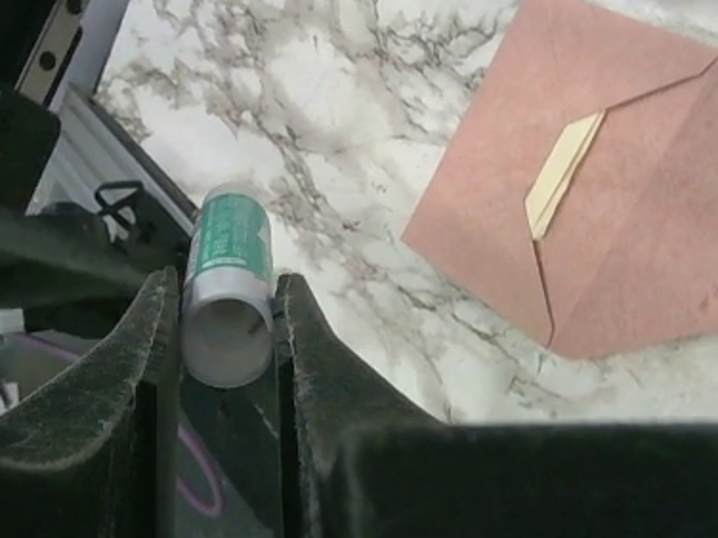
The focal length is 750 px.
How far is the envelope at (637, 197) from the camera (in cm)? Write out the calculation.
Physical size ≈ 16.0 cm
Opposite edges: (559, 351), (713, 50)
Size in the image = sqrt((713 - 559)^2 + (351 - 50)^2) = 338 px
Distance from the camera = focal length * physical size / size in the image = 750 * 16.0 / 338 = 35.5 cm
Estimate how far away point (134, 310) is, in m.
0.12
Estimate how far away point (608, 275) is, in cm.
36.0
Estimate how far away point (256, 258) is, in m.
0.15
